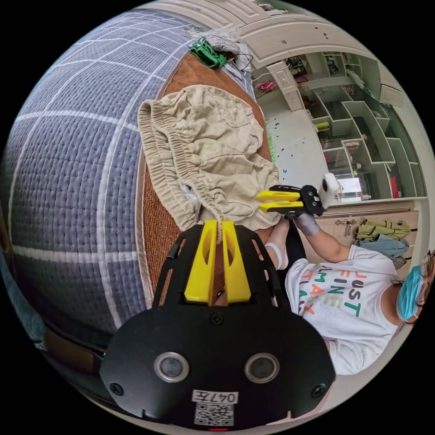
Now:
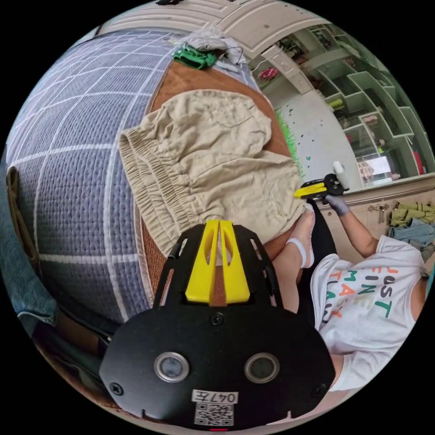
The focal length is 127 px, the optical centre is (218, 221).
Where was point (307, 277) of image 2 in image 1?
[282, 277]
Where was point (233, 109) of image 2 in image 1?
[235, 113]
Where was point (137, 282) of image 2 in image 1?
[134, 285]
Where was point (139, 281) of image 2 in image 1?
[137, 283]
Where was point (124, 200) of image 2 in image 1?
[125, 188]
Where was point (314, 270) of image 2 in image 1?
[287, 271]
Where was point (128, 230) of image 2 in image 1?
[127, 224]
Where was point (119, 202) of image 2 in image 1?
[119, 189]
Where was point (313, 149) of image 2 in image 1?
[291, 163]
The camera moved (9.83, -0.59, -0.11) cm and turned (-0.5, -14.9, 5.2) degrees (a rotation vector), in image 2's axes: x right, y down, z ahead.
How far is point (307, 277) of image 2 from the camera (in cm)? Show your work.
Same point in image 1: (282, 277)
Lens distortion: too large to triangulate
Depth by eye ~ 59.4 cm
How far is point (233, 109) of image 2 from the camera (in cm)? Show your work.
Same point in image 1: (235, 113)
Lens distortion: too large to triangulate
Depth by eye ~ 54.9 cm
